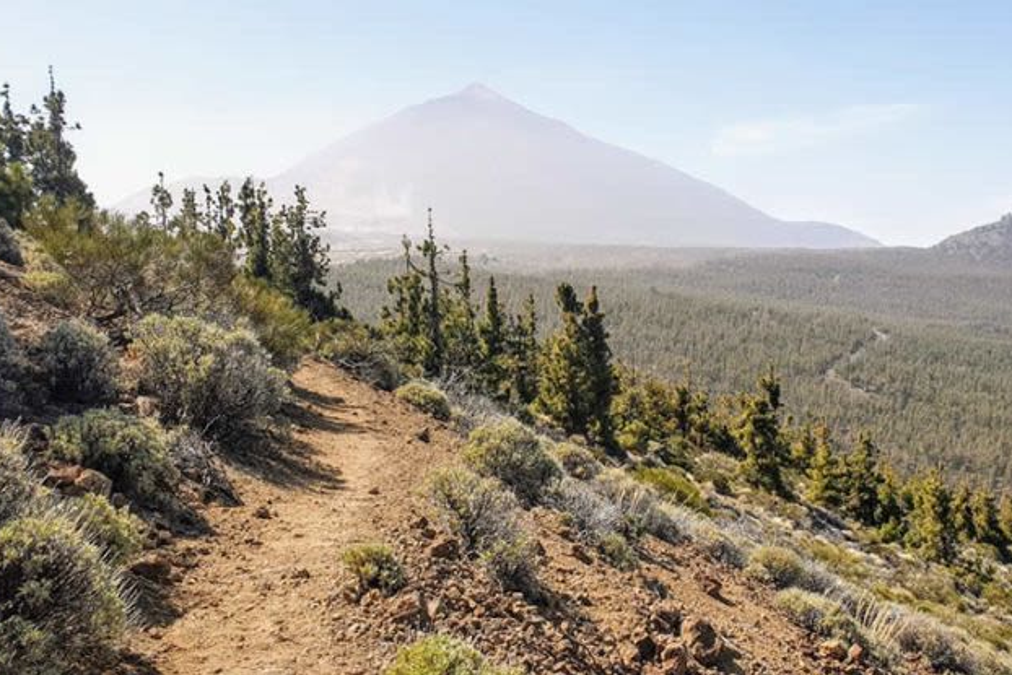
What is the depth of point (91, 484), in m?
6.04
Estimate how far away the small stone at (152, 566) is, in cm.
557.0
